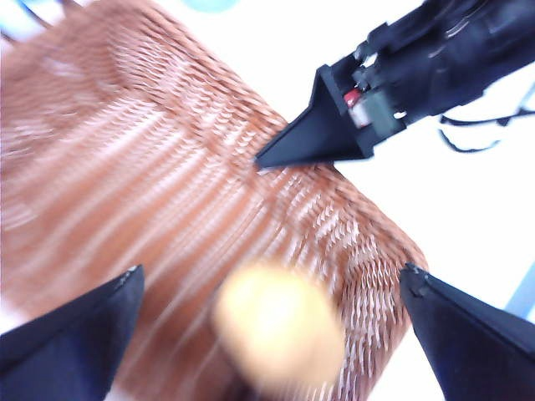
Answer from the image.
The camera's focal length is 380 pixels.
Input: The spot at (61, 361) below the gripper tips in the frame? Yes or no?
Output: Yes.
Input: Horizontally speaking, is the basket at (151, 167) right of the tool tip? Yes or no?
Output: no
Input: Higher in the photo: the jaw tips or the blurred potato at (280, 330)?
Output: The jaw tips are higher in the photo.
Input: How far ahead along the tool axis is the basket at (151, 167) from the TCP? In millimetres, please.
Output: Still 182 mm.
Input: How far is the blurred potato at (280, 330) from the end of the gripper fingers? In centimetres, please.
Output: That's about 2.8 cm.
